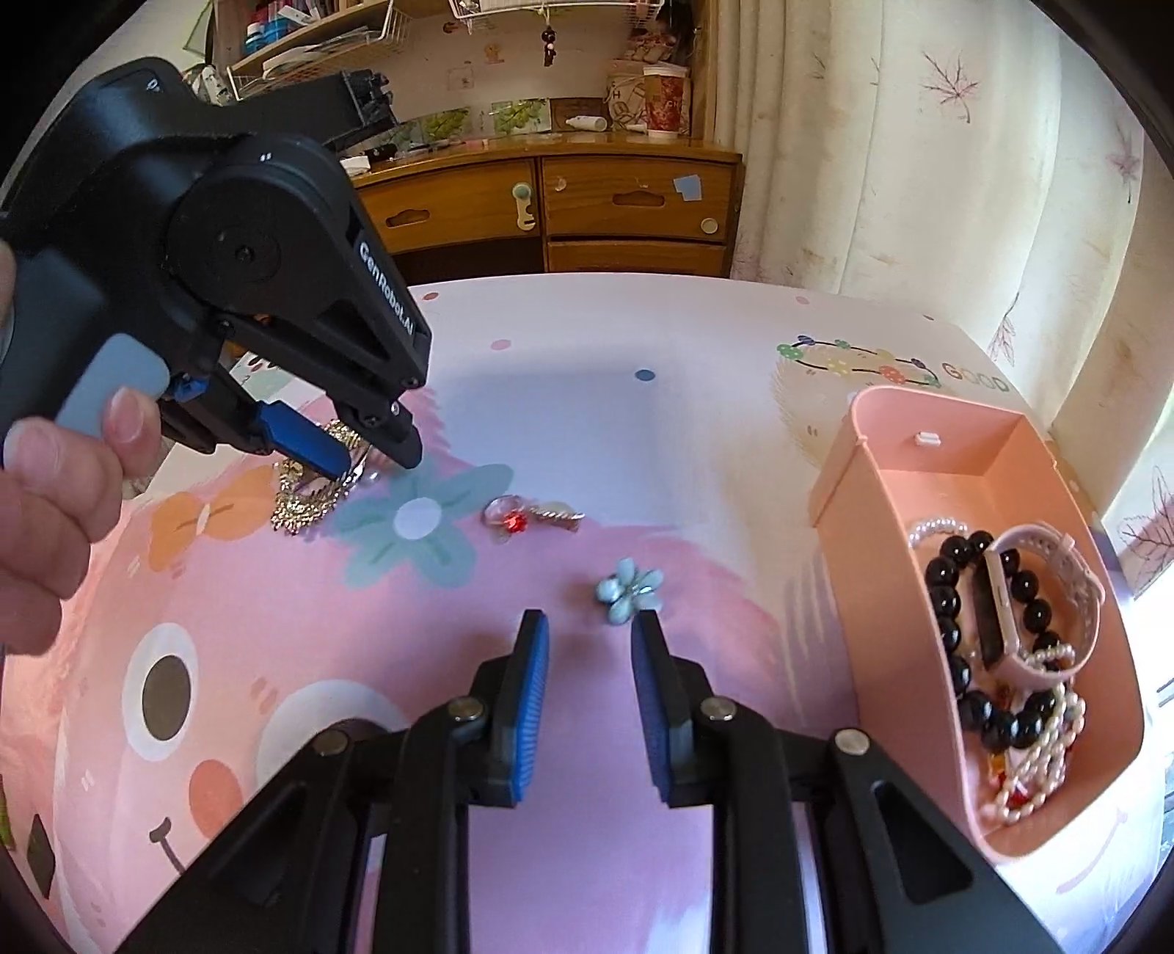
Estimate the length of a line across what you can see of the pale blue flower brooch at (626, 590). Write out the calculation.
Physical size ≈ 2.3 cm
Edges: (601, 603), (661, 573)
Size in the image = √((661 - 601)² + (603 - 573)²) = 67 px
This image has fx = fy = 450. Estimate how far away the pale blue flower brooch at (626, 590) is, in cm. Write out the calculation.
Depth = focal length × physical size / size in the image = 450 × 2.3 / 67 = 15.4 cm
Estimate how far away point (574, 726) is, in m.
0.123
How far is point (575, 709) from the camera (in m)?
0.127
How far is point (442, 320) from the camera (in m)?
0.281
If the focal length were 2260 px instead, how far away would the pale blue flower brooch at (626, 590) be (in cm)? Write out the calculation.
Depth = focal length × physical size / size in the image = 2260 × 2.3 / 67 = 77.6 cm
